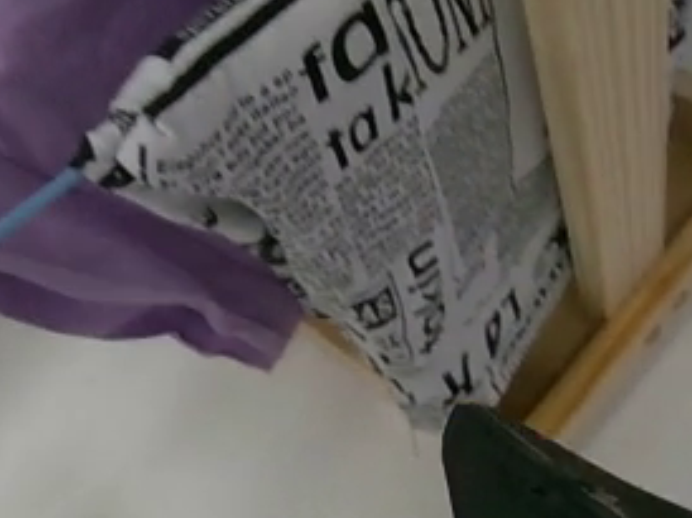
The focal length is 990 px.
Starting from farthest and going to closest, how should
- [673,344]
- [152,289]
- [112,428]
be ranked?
[112,428]
[673,344]
[152,289]

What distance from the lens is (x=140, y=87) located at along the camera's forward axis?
261 mm

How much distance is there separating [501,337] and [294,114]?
0.20 m

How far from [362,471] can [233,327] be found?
166 millimetres

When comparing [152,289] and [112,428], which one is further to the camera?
[112,428]

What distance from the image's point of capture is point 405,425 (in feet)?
1.90

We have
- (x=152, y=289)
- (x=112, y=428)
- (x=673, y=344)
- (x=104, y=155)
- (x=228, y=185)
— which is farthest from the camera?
(x=112, y=428)

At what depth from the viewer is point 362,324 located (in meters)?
0.37

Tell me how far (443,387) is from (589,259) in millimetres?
90

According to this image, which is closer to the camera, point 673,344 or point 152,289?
point 152,289

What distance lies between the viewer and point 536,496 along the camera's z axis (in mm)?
119

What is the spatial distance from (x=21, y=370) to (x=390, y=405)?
0.25 metres

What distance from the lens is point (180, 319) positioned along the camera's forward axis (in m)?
0.43

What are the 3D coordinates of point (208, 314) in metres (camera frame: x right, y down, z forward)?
(-0.061, 0.024, 0.430)

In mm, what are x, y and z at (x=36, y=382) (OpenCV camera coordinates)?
(-208, 83, 643)

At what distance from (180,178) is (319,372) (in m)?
0.36

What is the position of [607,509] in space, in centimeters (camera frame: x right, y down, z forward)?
(2.6, 2.6, 10.6)

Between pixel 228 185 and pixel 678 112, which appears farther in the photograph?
pixel 678 112

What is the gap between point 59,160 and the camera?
337 millimetres

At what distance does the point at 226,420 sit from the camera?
1.982ft

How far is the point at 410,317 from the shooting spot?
1.255 ft

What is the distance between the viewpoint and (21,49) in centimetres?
30.7

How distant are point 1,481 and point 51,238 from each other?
0.33 metres
